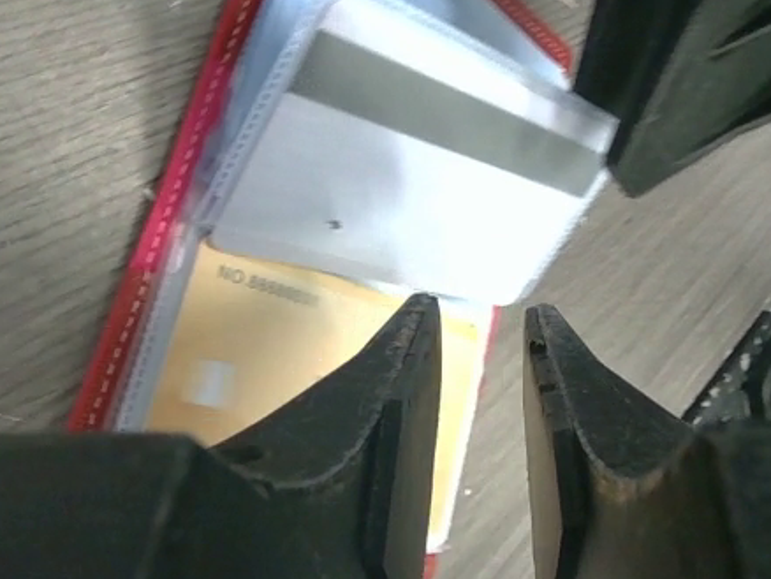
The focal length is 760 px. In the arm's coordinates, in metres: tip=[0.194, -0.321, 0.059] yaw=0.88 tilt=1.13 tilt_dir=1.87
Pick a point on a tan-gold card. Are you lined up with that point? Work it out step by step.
Tan-gold card: pixel (273, 352)
Spot straight below the gripper: (358, 301)
Offset right in the picture ≈ -0.021 m
Offset up in the picture ≈ -0.009 m
Picture right, in the arm's axes = (cos(yaw), sin(yaw)) = (cos(0.88), sin(0.88)) = (0.637, 0.771)
Picture up, in the arm's axes = (-sin(yaw), cos(yaw)) = (-0.771, 0.637)
Move = offset right · picture right + offset up · picture up = -0.021 · (0.637, 0.771) + (-0.009) · (-0.771, 0.637) = (-0.006, -0.022) m
New position = tip + move = (0.194, -0.321) + (-0.006, -0.022) = (0.188, -0.343) m
Length of the move = √((-0.006)² + (-0.022)²) = 0.023 m
Lined up (within 0.02 m)? 0.023 ≥ 0.02, so no
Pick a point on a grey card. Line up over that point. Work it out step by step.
Grey card: pixel (432, 176)
Spot straight below the gripper: (358, 301)
Offset right in the picture ≈ 0.004 m
Offset up in the picture ≈ 0.028 m
Picture right, in the arm's axes = (cos(yaw), sin(yaw)) = (cos(0.88), sin(0.88)) = (0.637, 0.771)
Picture up, in the arm's axes = (-sin(yaw), cos(yaw)) = (-0.771, 0.637)
Move = offset right · picture right + offset up · picture up = 0.004 · (0.637, 0.771) + 0.028 · (-0.771, 0.637) = (-0.019, 0.021) m
New position = tip + move = (0.194, -0.321) + (-0.019, 0.021) = (0.175, -0.300) m
Length of the move = √((-0.019)² + 0.021²) = 0.028 m
Already lined up (within 0.02 m)? 0.028 ≥ 0.02, so no
